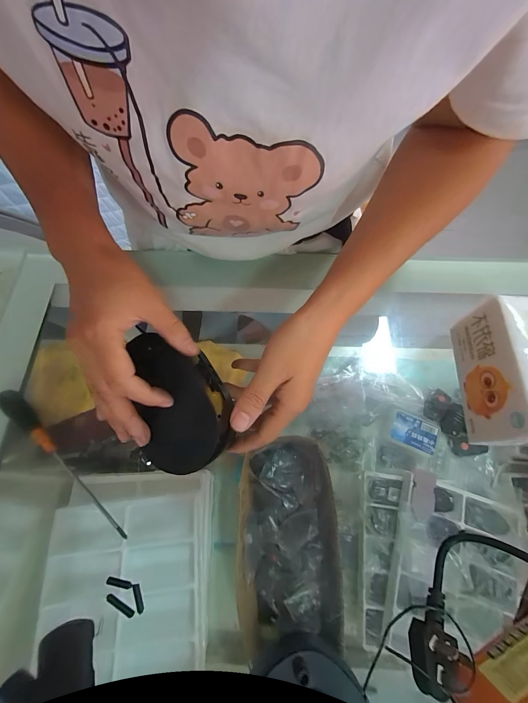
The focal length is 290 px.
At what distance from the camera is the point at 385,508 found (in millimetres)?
477

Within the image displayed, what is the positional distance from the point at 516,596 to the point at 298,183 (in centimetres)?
62.0

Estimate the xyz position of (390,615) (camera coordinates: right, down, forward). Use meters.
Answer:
(0.183, 0.385, 0.416)

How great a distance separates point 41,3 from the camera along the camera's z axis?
12.4 centimetres

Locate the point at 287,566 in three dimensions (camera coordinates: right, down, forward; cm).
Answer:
(3.7, 33.3, 44.3)

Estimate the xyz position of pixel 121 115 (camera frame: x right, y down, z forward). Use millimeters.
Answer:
(-78, -129, 156)

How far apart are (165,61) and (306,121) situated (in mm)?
72

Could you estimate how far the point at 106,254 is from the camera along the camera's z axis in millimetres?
214

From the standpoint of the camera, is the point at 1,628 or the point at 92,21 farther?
the point at 1,628

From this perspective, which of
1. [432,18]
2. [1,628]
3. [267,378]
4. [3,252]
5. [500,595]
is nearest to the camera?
[432,18]

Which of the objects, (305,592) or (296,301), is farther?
(305,592)

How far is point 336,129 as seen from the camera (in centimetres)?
15.2

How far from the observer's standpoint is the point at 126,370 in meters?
0.19

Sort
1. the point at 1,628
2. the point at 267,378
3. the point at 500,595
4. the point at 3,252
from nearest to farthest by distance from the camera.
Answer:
the point at 267,378 → the point at 1,628 → the point at 500,595 → the point at 3,252

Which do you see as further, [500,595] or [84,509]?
[500,595]

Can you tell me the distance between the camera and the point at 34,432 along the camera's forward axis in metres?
0.25

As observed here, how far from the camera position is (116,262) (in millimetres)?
217

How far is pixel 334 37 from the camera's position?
0.12m

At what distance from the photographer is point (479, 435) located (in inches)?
9.80

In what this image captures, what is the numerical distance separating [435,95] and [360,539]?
0.55 m

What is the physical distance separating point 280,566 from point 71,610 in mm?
276

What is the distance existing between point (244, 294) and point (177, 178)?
16.2 cm

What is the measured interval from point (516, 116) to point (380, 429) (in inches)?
19.22
